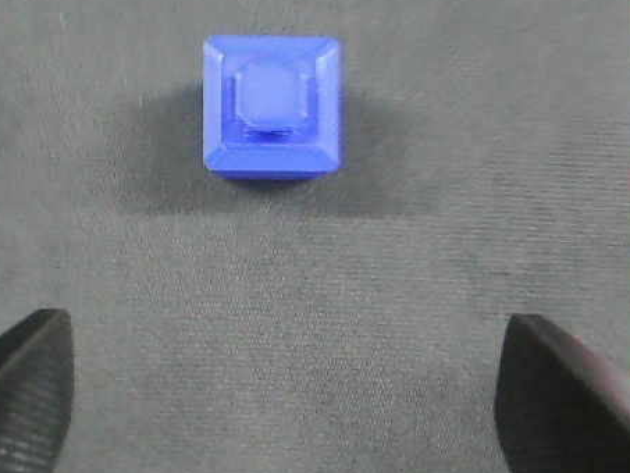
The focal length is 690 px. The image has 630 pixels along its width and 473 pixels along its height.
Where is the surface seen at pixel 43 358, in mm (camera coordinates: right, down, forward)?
(-41, 18, 105)

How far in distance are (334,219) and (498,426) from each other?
0.181m

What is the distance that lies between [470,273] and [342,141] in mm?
81

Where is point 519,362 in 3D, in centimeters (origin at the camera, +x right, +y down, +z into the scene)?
(3.4, 2.1, 11.7)

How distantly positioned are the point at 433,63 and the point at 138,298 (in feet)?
0.546

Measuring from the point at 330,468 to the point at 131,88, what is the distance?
0.612ft

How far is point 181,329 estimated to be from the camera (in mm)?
301

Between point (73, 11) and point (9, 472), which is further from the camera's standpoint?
point (73, 11)

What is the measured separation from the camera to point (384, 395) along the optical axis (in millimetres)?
307

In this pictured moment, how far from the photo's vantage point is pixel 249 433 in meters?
0.304

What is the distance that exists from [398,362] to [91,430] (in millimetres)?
135

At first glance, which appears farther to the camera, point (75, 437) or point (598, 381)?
point (75, 437)

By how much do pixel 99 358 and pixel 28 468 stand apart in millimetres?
206

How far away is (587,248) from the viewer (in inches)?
12.24

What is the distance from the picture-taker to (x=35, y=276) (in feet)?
0.974

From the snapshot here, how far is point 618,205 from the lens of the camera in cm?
31.1

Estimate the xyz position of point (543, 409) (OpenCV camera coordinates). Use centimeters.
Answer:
(3.4, 2.6, 10.7)

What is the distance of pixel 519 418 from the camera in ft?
0.381

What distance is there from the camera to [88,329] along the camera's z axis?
299mm

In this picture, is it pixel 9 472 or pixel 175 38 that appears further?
pixel 175 38

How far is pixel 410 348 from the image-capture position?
0.307 m
